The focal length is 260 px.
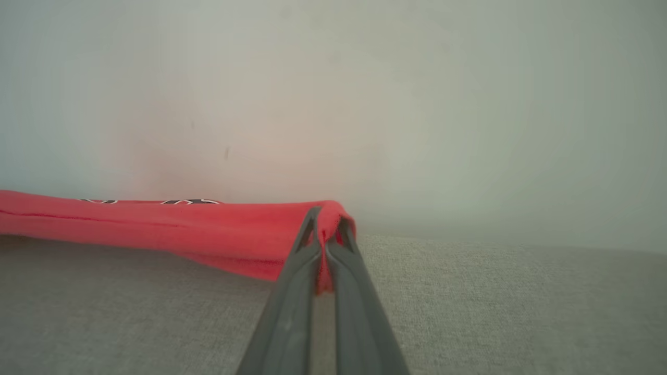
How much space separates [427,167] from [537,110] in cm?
10.6

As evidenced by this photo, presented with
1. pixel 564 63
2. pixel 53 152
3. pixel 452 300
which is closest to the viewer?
pixel 452 300

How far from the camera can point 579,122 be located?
0.221 m

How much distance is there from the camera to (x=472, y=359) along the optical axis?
0.113 metres

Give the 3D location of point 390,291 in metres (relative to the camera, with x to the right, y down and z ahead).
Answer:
(0.033, 0.048, 0.148)

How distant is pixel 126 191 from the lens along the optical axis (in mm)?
360

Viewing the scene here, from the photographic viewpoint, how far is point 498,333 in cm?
12.3

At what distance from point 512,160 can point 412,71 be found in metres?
0.134

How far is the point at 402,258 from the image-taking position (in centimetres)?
17.5

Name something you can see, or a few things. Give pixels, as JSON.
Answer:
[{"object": "red garment", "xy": [182, 223]}]

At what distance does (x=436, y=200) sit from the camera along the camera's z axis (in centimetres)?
29.6

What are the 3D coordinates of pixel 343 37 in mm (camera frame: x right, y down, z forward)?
(8, -147, 217)

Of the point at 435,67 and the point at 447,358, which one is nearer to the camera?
the point at 447,358

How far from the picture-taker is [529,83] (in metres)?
0.212

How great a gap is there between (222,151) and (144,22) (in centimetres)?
13.9

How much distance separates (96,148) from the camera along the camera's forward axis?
32.5 cm

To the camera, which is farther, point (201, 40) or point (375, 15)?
point (201, 40)

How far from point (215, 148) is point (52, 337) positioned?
0.744 feet
